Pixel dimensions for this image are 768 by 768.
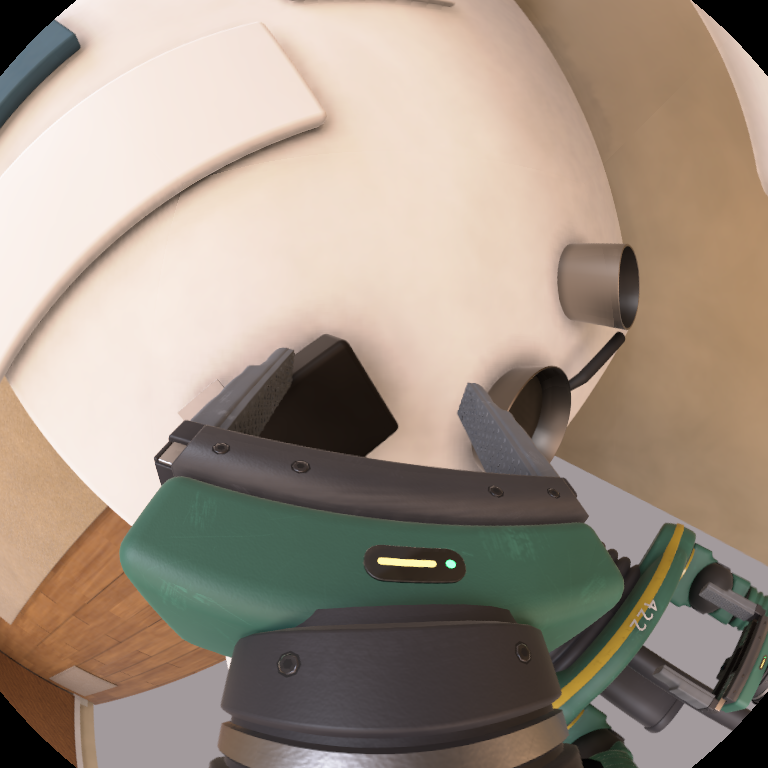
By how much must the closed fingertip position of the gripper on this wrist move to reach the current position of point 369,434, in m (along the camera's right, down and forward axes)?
(-0.008, 0.039, 0.038)

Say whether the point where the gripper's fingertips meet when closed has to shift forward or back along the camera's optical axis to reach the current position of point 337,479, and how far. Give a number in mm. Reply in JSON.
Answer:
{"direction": "back", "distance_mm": 120}

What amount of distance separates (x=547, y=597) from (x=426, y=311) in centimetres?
26.3

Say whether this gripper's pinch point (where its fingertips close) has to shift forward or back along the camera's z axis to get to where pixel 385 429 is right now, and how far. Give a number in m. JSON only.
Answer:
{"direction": "forward", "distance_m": 0.044}

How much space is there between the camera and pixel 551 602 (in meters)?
0.040

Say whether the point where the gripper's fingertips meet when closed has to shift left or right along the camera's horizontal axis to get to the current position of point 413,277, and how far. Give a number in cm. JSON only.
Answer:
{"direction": "right", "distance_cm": 3.0}

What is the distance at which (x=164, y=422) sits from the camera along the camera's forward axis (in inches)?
7.51

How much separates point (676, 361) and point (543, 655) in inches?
39.60

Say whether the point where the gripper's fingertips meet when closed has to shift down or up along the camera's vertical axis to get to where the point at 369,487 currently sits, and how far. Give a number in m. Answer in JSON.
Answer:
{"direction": "down", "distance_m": 0.024}

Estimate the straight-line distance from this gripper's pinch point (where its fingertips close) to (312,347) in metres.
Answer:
0.065

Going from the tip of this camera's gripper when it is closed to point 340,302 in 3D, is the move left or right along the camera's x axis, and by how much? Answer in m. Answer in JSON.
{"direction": "left", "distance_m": 0.033}

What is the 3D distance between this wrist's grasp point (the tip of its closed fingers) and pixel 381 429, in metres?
0.056

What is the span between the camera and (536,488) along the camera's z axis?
7.5 centimetres

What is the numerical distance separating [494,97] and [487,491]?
459mm

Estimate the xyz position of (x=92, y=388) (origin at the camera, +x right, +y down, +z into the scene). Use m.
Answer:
(-0.230, 0.004, 0.153)

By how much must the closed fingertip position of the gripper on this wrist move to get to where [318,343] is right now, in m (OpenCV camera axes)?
(-0.046, -0.030, 0.031)

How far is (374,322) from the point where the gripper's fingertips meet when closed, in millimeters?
89

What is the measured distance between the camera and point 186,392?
0.642 ft

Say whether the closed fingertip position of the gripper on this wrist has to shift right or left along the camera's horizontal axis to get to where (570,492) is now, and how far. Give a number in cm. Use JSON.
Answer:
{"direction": "right", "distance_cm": 6.0}

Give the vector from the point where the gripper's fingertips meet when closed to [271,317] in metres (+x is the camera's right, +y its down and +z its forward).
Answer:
(-0.084, -0.051, 0.029)
